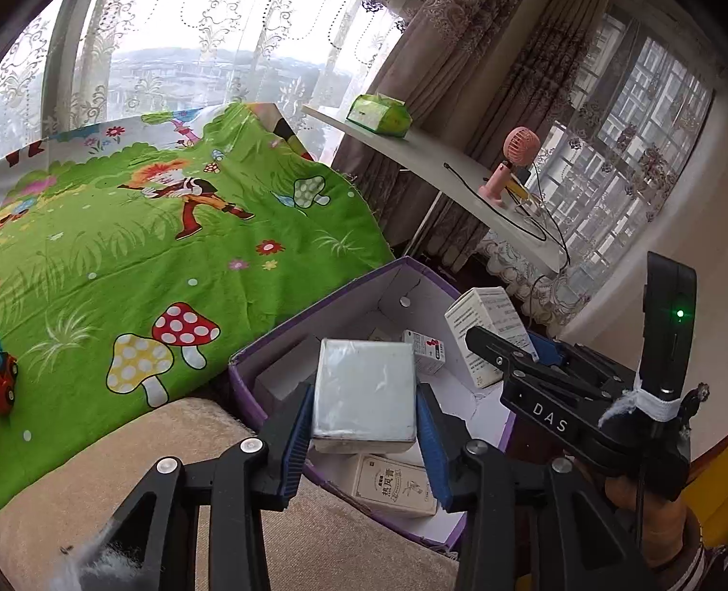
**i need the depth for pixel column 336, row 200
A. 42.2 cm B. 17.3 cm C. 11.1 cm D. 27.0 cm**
A

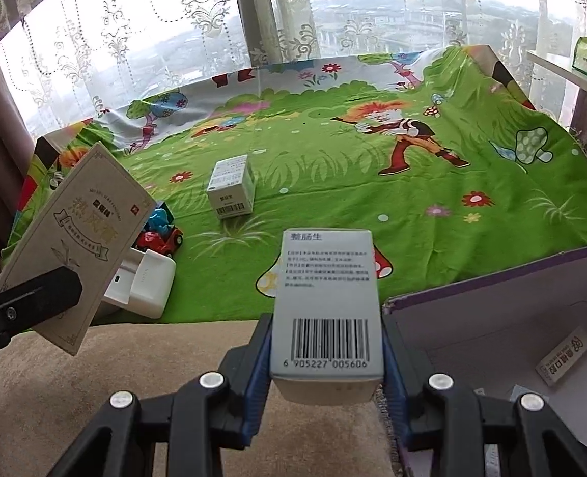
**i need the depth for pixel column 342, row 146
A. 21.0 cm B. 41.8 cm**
B

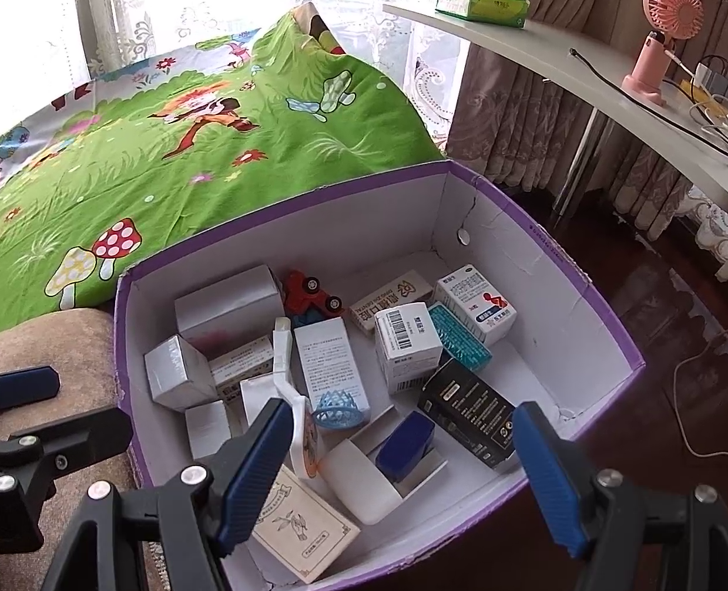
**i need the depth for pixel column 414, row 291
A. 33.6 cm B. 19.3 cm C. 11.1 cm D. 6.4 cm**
A

